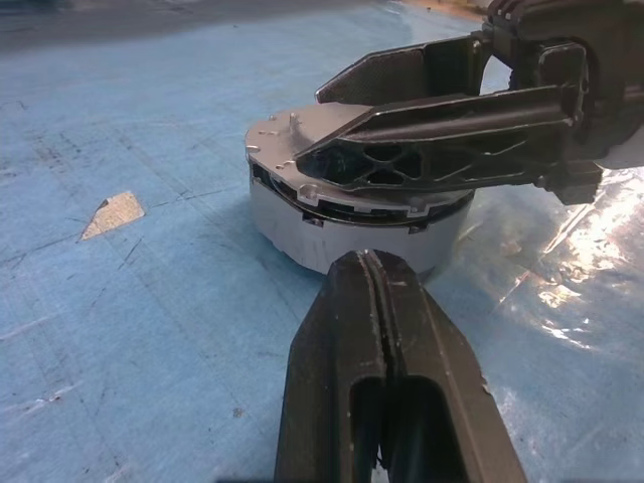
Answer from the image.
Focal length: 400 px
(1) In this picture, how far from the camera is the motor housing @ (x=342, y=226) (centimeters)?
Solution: Its depth is about 13.5 centimeters.
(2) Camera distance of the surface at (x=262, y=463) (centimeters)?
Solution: It's about 10.4 centimeters away.
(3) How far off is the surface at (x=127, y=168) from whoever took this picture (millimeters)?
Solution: It's 214 millimeters away.
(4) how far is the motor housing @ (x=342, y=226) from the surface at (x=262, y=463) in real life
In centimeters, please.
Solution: About 7.4 centimeters.
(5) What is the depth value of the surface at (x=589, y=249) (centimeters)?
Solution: 19.0 centimeters.
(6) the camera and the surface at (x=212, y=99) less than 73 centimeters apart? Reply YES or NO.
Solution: YES
